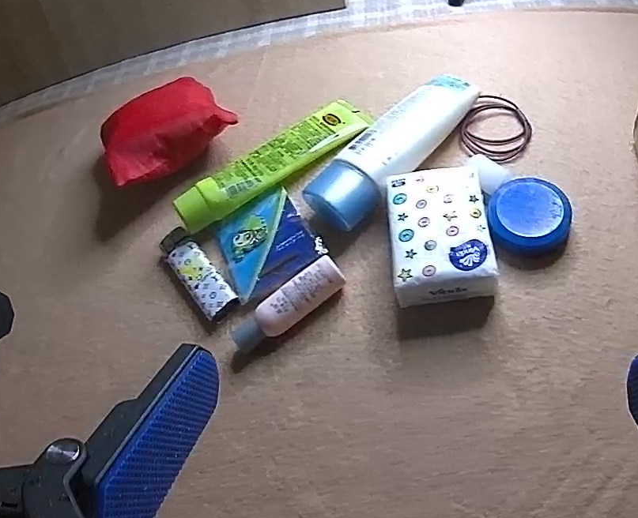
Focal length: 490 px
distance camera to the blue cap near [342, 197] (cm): 29
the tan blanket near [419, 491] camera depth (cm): 22
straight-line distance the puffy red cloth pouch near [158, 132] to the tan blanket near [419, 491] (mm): 293
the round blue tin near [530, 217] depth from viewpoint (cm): 26
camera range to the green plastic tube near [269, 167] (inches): 13
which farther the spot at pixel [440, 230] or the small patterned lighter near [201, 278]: small patterned lighter near [201, 278]
